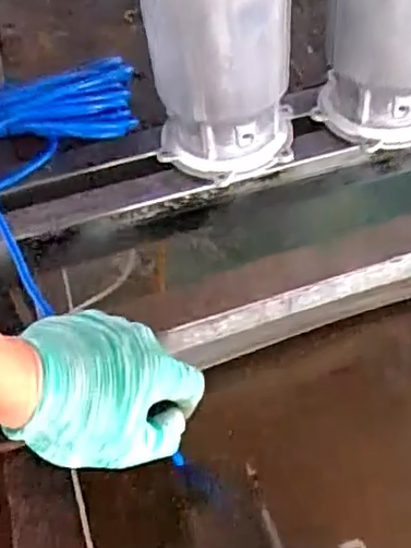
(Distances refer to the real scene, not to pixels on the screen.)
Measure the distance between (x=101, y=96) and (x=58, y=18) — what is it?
40.4 cm

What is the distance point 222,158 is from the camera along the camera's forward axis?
623 mm

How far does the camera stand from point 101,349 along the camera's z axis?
1.454 feet

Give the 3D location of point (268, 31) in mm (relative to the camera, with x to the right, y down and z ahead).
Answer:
(49, -189, 515)

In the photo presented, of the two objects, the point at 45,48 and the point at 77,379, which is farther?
the point at 45,48

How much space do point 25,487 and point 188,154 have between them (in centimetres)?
32.8

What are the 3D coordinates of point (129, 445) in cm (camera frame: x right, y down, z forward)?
(-4.7, 10.5, 43.3)

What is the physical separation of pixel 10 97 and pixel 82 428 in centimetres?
39.8

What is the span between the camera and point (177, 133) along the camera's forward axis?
649 mm

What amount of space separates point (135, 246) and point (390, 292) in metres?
0.248

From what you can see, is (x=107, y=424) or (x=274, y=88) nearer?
(x=107, y=424)

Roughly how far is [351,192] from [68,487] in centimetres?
39.7

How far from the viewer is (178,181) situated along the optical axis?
24.82 inches

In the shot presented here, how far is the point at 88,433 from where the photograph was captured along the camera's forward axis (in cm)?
42.2

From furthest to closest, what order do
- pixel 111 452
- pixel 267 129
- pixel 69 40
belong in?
pixel 69 40, pixel 267 129, pixel 111 452

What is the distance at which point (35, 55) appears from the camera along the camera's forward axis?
3.524 ft

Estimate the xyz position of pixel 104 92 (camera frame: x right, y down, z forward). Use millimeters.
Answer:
(-103, -184, 672)

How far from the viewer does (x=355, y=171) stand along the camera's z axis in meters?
0.690

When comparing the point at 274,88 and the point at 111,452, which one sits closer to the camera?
the point at 111,452

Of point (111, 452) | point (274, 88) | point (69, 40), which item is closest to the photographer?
point (111, 452)

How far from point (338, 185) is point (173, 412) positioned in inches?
13.19

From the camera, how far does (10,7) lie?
98.9cm

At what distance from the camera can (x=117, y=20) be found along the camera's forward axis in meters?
0.896
